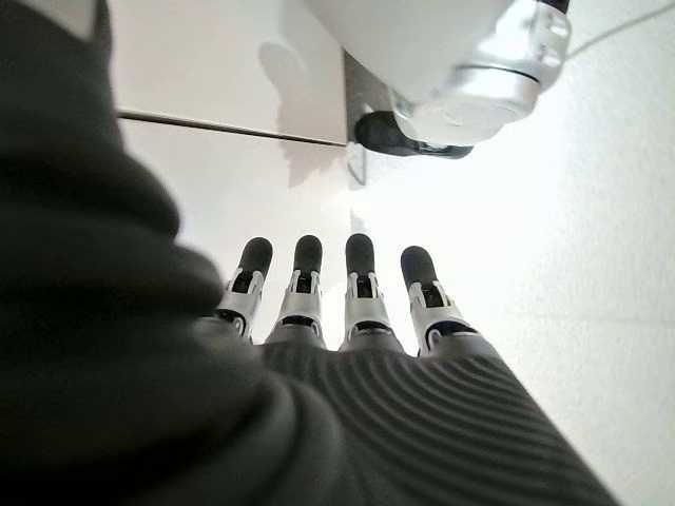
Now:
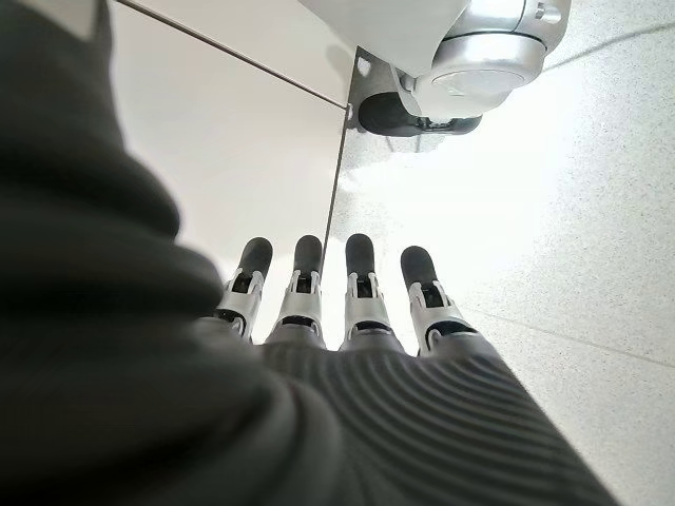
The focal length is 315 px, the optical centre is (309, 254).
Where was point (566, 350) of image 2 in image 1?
[625, 340]
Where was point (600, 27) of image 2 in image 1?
[585, 21]
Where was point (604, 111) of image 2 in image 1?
[608, 99]
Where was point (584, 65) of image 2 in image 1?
[577, 60]
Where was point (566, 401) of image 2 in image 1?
[636, 391]
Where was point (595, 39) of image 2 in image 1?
[582, 33]
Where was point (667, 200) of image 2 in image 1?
out of view
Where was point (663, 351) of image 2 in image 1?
out of view
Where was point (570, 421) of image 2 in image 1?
[643, 411]
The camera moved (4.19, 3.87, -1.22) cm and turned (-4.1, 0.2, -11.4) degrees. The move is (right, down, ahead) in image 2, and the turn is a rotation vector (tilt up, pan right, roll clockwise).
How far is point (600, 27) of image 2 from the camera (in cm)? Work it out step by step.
Same point in image 1: (585, 21)
Lens distortion: too large to triangulate
Depth ≈ 41.4 cm
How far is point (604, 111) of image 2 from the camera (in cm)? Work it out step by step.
Same point in image 1: (608, 99)
Lens distortion: small
With the camera's turn undone = (608, 99) rotated by (4.1, -0.2, 11.4) degrees = (643, 136)
Disparity in x = 643 - 604 = 39 px
Pixels from centre = 643 - 309 = 334 px
Depth = (focal length × move right - pixels from centre × move ahead) / disparity = (315 × 4.19 - 334 × (-1.22)) / 39 = (1319.85 - (-407.48)) / 39 = 1727.33 / 39 = 44.3 cm
